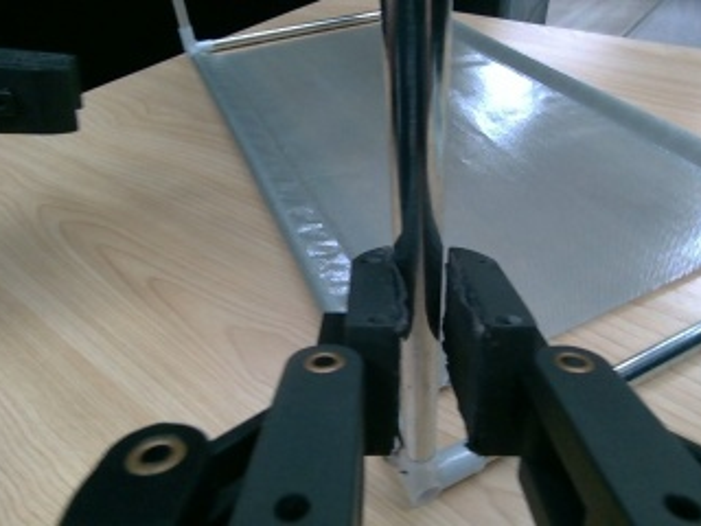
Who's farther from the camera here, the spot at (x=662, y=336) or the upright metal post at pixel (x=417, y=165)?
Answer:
the spot at (x=662, y=336)
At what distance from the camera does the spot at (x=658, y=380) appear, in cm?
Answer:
17.6 cm
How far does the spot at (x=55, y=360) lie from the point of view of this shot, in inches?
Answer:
8.5 in
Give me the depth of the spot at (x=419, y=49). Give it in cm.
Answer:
6.4 cm
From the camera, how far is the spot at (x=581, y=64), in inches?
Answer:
16.1 in
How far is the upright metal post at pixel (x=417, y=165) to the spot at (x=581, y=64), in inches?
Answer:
16.5 in
